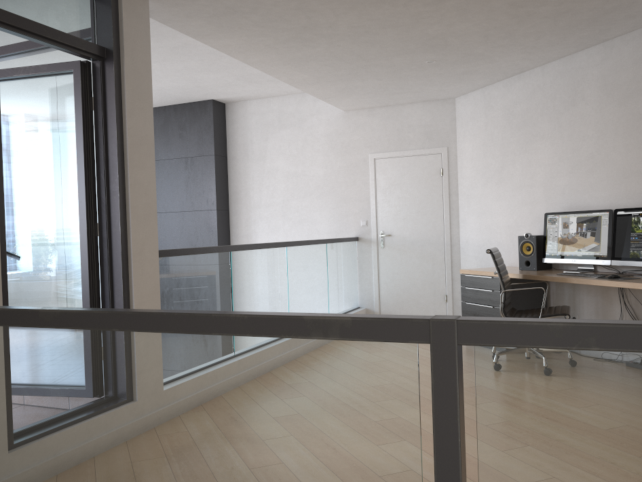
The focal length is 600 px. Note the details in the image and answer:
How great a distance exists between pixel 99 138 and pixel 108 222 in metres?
0.51

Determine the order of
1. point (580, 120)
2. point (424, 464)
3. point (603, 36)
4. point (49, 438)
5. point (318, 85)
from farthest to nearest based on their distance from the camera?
point (318, 85) → point (580, 120) → point (603, 36) → point (424, 464) → point (49, 438)

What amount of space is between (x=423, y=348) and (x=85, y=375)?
15.4ft

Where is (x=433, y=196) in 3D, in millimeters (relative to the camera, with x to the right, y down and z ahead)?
(1347, -534, 7223)

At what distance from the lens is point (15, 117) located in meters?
3.71

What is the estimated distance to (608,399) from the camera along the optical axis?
110cm

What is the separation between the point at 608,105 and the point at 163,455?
4.85 meters

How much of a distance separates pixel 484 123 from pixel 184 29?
11.7ft

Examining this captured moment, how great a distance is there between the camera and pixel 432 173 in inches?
284

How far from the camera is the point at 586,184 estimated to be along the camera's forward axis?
532 centimetres

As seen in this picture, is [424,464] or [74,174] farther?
[74,174]

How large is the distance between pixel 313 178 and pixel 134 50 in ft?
14.1

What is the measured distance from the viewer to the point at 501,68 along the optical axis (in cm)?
581

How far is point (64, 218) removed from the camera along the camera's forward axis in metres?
3.65

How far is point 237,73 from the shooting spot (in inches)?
267

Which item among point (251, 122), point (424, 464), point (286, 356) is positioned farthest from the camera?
point (251, 122)

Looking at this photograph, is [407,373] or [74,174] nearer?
[407,373]

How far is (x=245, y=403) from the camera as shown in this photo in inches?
55.0

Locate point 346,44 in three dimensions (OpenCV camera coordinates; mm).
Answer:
(207, -1600, 4897)

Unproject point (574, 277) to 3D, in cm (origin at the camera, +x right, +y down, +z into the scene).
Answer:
(202, 29, 480)

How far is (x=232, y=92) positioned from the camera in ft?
25.2

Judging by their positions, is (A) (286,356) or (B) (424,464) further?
(B) (424,464)

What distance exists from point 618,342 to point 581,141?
15.6ft
